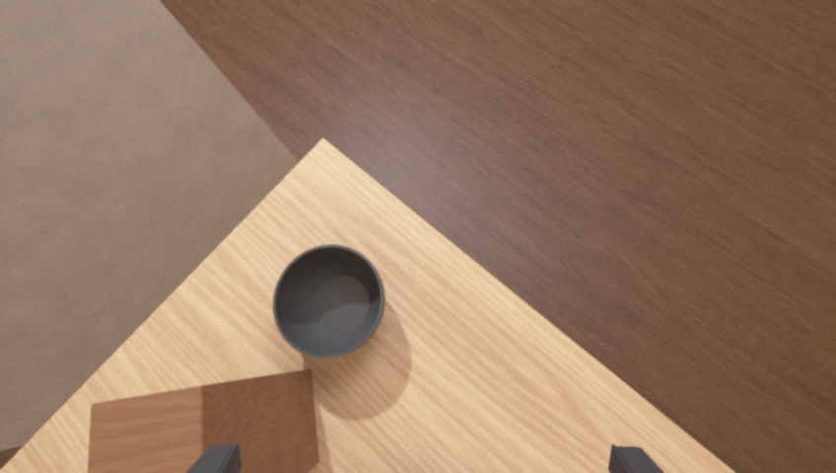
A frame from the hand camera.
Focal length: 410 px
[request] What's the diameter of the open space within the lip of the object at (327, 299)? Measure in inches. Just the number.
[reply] 3.6
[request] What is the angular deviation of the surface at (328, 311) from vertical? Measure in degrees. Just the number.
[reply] 90
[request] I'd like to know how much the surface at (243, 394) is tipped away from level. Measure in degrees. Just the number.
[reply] 90
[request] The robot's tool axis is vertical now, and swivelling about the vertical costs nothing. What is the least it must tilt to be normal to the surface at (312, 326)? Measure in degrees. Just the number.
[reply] 44
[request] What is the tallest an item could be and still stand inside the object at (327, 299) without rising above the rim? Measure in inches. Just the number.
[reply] 1.6
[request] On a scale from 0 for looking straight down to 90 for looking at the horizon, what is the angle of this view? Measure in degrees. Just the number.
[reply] 16
